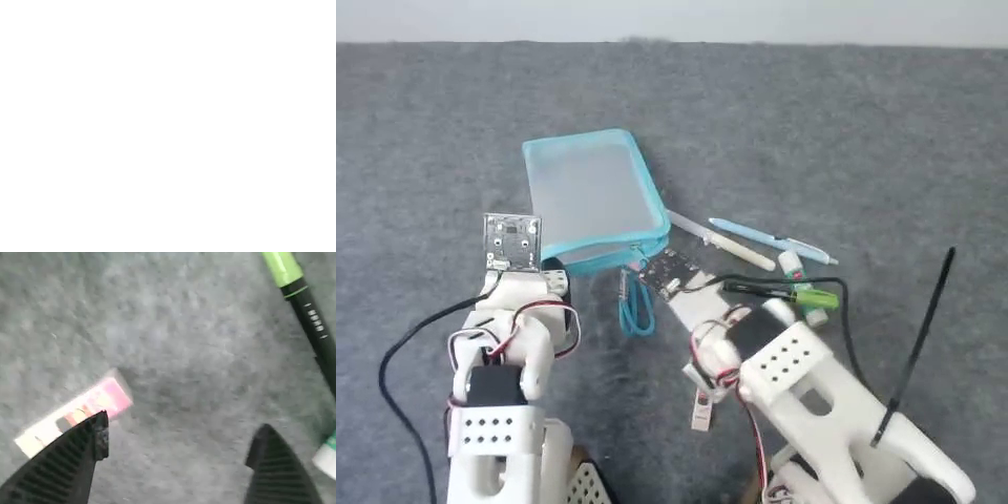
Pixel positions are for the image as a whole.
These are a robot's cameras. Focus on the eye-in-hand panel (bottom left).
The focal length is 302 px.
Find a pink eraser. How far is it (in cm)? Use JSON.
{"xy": [78, 413], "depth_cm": 14.6}
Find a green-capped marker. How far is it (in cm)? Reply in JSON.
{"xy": [302, 301], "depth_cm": 13.0}
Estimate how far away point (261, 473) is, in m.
0.095
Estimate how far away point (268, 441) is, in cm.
11.1
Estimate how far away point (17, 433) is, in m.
0.160
